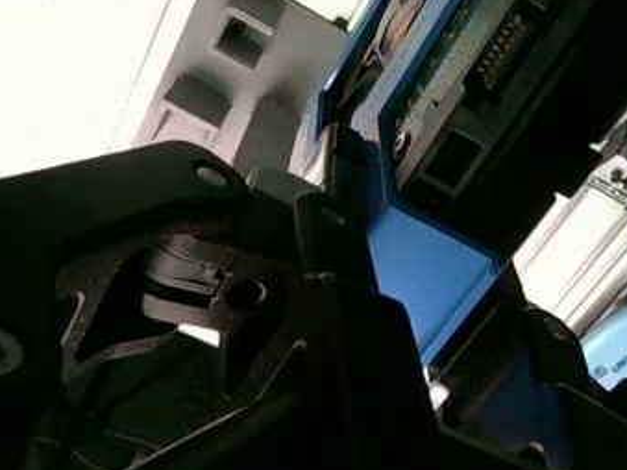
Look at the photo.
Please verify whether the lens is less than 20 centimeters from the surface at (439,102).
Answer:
yes
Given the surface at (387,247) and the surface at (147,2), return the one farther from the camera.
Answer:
the surface at (147,2)
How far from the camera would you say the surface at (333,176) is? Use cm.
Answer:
14.4 centimeters
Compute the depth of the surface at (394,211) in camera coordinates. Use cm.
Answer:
13.0 centimeters
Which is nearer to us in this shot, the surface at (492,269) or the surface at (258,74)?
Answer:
the surface at (492,269)
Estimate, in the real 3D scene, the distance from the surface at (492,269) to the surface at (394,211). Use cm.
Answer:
2.1 centimeters
